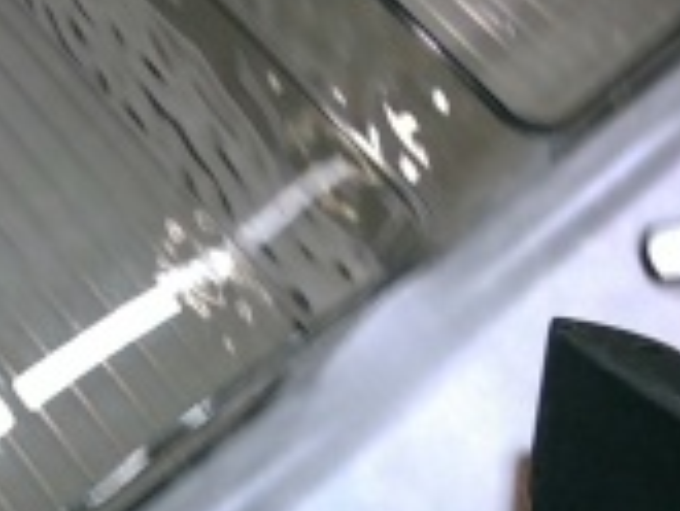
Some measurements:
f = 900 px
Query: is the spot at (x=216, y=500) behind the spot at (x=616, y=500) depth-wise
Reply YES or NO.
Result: YES
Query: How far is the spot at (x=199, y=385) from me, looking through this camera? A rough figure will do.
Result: 228 mm
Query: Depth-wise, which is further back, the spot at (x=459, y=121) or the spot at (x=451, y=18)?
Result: The spot at (x=451, y=18)
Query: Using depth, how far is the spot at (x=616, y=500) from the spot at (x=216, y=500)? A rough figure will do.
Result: 144 mm
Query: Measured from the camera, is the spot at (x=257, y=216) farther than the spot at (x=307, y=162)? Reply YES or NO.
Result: YES
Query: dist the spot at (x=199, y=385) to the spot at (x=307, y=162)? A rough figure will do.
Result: 69 mm
